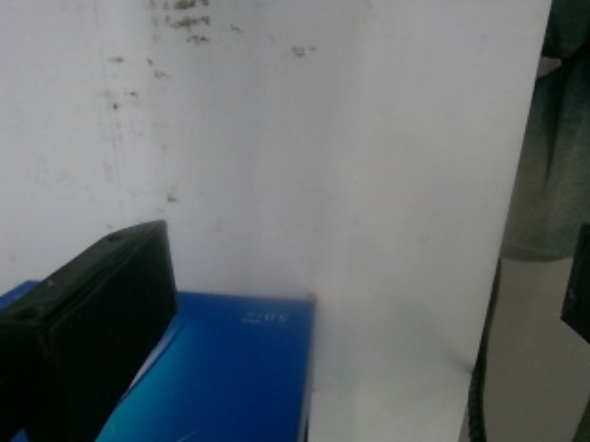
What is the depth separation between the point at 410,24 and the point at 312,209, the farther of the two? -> About 4.8 cm
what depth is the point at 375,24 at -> About 26.0 cm
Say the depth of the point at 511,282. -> About 99.2 cm
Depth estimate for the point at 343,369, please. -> About 34.9 cm
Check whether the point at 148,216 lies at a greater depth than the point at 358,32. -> Yes
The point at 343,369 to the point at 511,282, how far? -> About 82.7 cm
